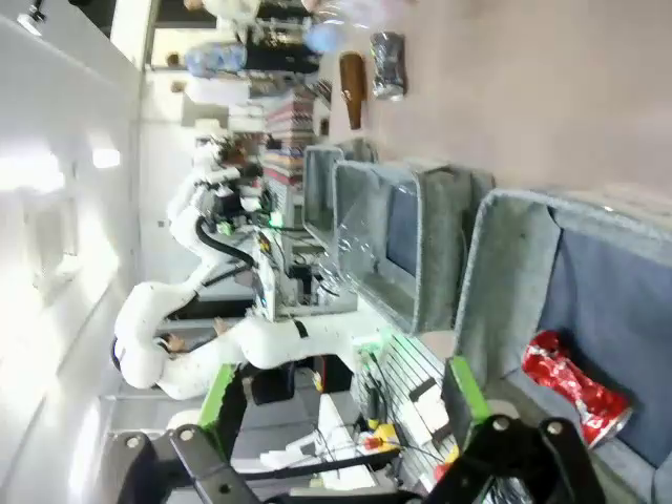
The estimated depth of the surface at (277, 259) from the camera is 8 ft.
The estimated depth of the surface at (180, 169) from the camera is 16 ft.
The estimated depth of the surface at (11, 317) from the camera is 6 ft.
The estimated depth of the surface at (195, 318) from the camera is 17 ft.
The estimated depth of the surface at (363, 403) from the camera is 4 ft.
